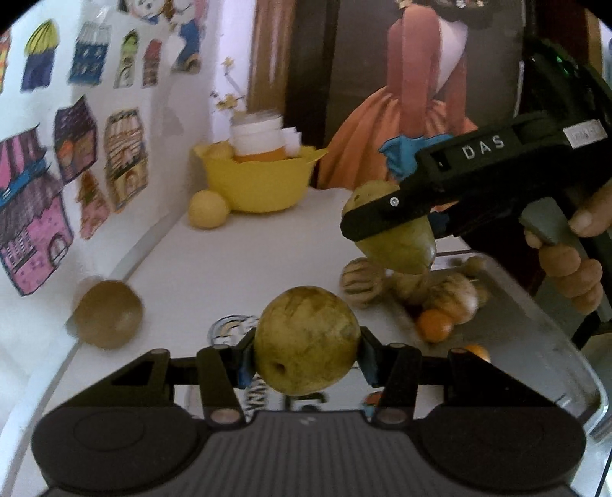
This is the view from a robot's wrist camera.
[request] Range to the spot at pixel (209, 315)? No need to be exact. Write numbers in words.
[reply] two hundred fifty millimetres
[request] Give the depth of the spot at pixel (250, 88) relative to the camera. No need to be exact. Write numbers in words.
[reply] four hundred sixty-two millimetres
[request] please estimate depth for the spot at pixel (87, 230)
No need to be exact. Write numbers in words.
[reply] one hundred ninety millimetres
[request] What depth does the camera see the spot at pixel (98, 171) at? No need to be exact. Write numbers in words.
[reply] one hundred ninety-four millimetres
[request] From where this photo was taken, how far away is the spot at pixel (98, 375)? No need to be exact. Write numbers in words.
[reply] one hundred sixty-seven millimetres
[request] How far from the camera would you say the spot at pixel (254, 80) is? No need to be exact. Write numbers in words.
[reply] four hundred fifty-three millimetres
[request] Please report the distance between the lens and the spot at pixel (235, 26). No need to be exact. Write numbers in words.
[reply] three hundred ninety-two millimetres
